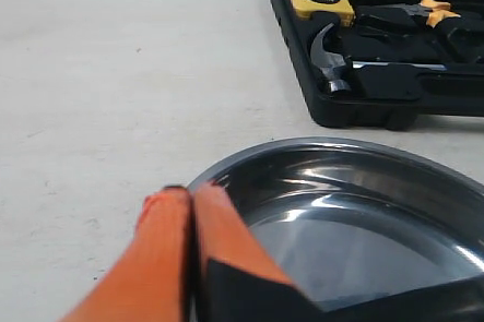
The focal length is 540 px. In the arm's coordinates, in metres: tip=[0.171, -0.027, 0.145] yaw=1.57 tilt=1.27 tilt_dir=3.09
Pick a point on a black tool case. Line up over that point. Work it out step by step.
Black tool case: pixel (469, 64)
Going straight down, the gripper lands: below the image
Gap right in the image ≈ 0.264 m
Gap up in the image ≈ 0.301 m
Image right, in the arm's axes = (cos(yaw), sin(yaw)) = (cos(1.57), sin(1.57)) = (0.001, 1.000)
Image up, in the arm's axes = (-sin(yaw), cos(yaw)) = (-1.000, 0.001)
Move = gap right × image right + gap up × image up = 0.264 × (0.001, 1.000) + 0.301 × (-1.000, 0.001) = (-0.301, 0.264) m
Target = tip + move = (0.171, -0.027) + (-0.301, 0.264) = (-0.130, 0.237) m
Length of the move = √((-0.301)² + 0.264²) = 0.400 m
Lined up before moving (within 0.02 m)? 0.400 ≥ 0.02, so no
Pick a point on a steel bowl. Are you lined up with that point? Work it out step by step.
Steel bowl: pixel (365, 222)
Going straight down, the gripper lands: below the image
Gap right in the image ≈ 0.134 m
Gap up in the image ≈ 0.137 m
Image right, in the arm's axes = (cos(yaw), sin(yaw)) = (cos(1.57), sin(1.57)) = (0.001, 1.000)
Image up, in the arm's axes = (-sin(yaw), cos(yaw)) = (-1.000, 0.001)
Move = gap right × image right + gap up × image up = 0.134 × (0.001, 1.000) + 0.137 × (-1.000, 0.001) = (-0.137, 0.134) m
Target = tip + move = (0.171, -0.027) + (-0.137, 0.134) = (0.034, 0.107) m
Length of the move = √((-0.137)² + 0.134²) = 0.192 m
Lined up (within 0.02 m)? 0.192 ≥ 0.02, so no
